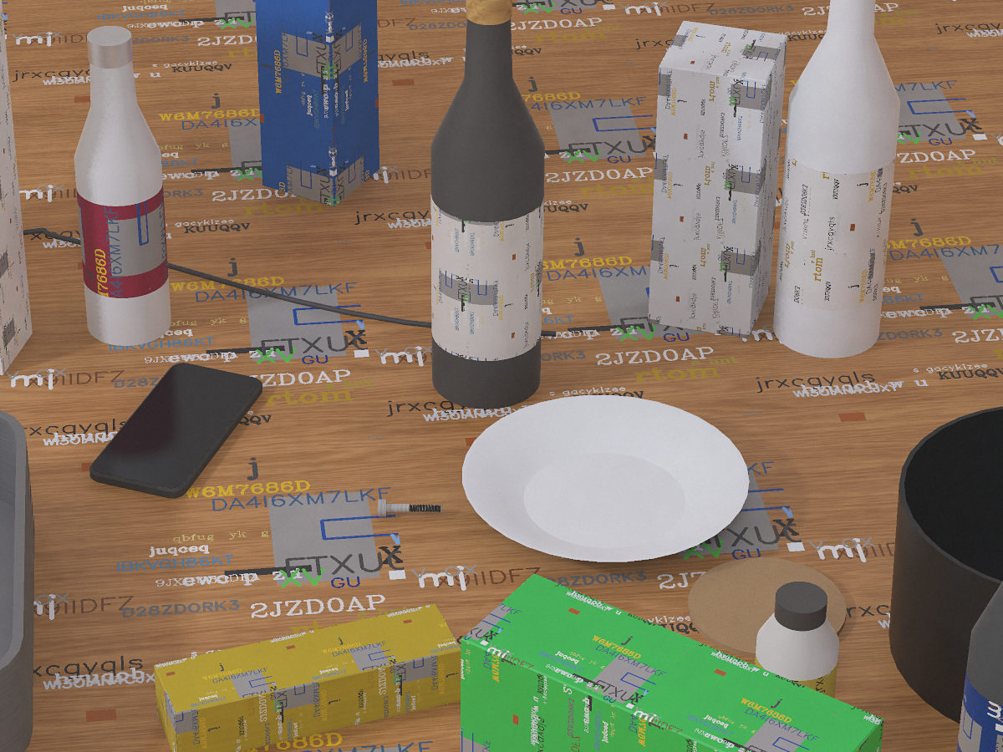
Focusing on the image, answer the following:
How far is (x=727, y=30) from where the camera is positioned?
2099mm

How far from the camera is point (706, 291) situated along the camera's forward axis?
2142 mm

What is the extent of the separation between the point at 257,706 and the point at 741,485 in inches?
15.10

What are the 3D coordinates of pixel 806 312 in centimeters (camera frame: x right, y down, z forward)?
(21.5, -4.4, 212.0)

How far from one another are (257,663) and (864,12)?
0.610 metres

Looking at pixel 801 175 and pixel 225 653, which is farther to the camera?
pixel 801 175

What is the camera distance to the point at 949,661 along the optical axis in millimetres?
1786

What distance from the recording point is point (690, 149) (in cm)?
208.4

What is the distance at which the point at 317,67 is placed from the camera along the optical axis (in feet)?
7.361

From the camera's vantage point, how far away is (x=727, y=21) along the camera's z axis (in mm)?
2570

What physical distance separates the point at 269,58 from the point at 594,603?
3.060 ft

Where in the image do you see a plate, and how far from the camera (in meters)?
[605,478], 2.004 meters

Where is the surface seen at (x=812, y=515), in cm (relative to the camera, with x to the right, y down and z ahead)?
(20.4, 9.2, 197.7)

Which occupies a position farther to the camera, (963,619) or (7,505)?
(7,505)

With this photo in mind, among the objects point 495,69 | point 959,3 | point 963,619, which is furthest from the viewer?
point 959,3

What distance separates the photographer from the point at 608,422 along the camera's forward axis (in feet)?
6.694

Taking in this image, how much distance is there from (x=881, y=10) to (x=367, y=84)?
52.9 cm

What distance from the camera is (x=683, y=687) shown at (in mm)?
1374

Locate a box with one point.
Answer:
(308,682)
